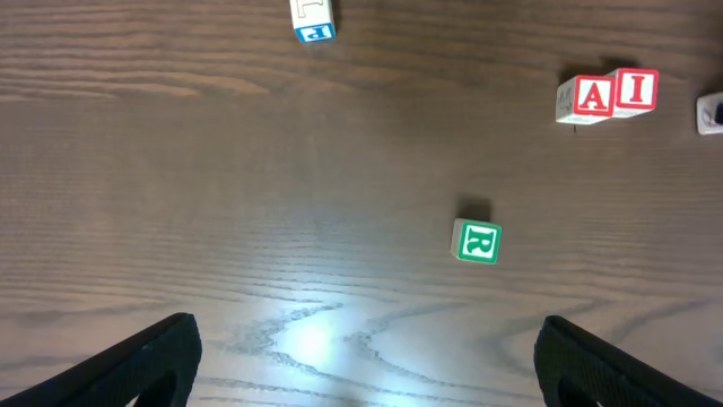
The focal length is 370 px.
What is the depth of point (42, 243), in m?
0.329
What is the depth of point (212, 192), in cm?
31.9
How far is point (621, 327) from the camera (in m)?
0.306
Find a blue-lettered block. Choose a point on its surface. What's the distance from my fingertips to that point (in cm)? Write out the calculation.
Where the fingertips would meet: pixel (360, 334), depth ≈ 9.5 cm
Blue-lettered block: pixel (313, 18), depth ≈ 28.0 cm
Forward = object depth − fingertip depth = 28.0 − 9.5 = 18.5 cm
Right of the fingertips ≈ -3.8 cm
Down from the fingertips ≈ -17.6 cm
Straight-line distance = √(forward² + right² + down²) = √(18.5² + (-3.8)² + (-17.6)²) = 25.8 cm
